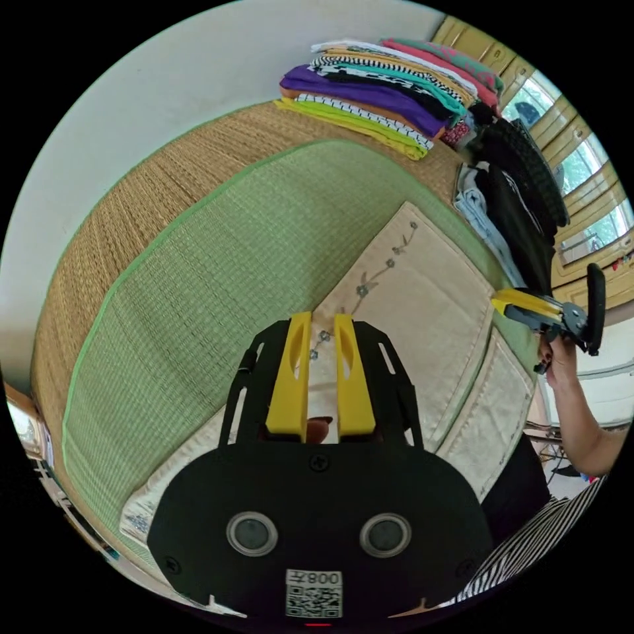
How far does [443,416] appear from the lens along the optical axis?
164mm

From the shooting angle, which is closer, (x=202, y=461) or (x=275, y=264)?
(x=202, y=461)

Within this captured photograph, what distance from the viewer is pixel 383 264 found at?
18.5 centimetres

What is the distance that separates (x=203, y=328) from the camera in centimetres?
13.7

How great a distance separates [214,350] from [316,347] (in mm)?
85

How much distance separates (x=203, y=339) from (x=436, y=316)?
0.776 feet

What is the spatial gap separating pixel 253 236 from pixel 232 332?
9.0 centimetres

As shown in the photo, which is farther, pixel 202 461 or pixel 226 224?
pixel 226 224

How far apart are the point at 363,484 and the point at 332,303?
5.43 inches

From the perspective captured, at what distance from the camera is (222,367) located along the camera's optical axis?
13.8 cm

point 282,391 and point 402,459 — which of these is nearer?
point 402,459

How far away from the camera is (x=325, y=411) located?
0.15 metres

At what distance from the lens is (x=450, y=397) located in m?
0.17

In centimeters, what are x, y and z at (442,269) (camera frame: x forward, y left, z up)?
(21.0, -15.9, 7.1)

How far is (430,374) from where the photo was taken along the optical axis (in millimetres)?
172

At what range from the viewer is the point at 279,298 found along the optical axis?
0.15 metres

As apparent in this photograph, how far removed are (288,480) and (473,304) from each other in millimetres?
290

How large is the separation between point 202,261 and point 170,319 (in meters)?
0.06

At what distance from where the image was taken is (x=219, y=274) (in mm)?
146

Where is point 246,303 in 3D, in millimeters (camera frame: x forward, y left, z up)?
(148, 62, 17)

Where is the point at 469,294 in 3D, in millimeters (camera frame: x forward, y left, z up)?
(214, -209, 41)

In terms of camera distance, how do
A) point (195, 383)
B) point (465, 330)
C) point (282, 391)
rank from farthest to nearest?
1. point (465, 330)
2. point (195, 383)
3. point (282, 391)

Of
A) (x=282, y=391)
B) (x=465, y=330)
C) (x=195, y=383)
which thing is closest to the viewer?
(x=282, y=391)
